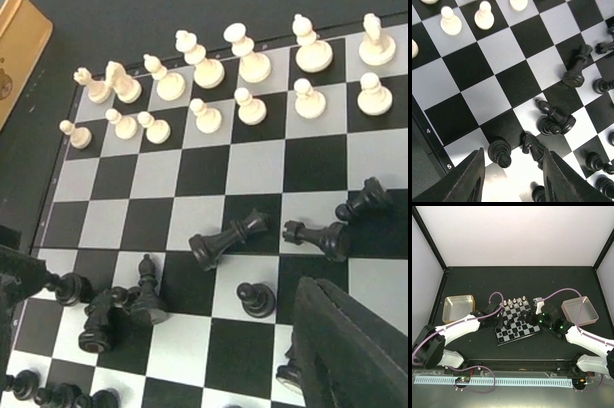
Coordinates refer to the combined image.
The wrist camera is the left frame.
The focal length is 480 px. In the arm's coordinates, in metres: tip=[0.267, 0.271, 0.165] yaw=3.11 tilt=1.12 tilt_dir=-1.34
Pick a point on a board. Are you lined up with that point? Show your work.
Board: pixel (154, 368)
Going straight down, the gripper lands at: (317, 389)
Error right in the picture ≈ -0.075 m
Error up in the picture ≈ 0.014 m
Picture right, in the arm's axes = (cos(yaw), sin(yaw)) = (cos(3.11), sin(3.11)) = (-1.000, 0.032)
Picture up, in the arm's axes = (-sin(yaw), cos(yaw)) = (-0.032, -1.000)
Move = error right · picture right + error up · picture up = -0.075 · (-1.000, 0.032) + 0.014 · (-0.032, -1.000) = (0.075, -0.016) m
New position = tip + move = (0.267, 0.271) + (0.075, -0.016) = (0.342, 0.255) m
Distance to move = √(0.075² + (-0.016)²) = 0.077 m
Lined up (within 0.02 m)? 0.077 ≥ 0.02, so no
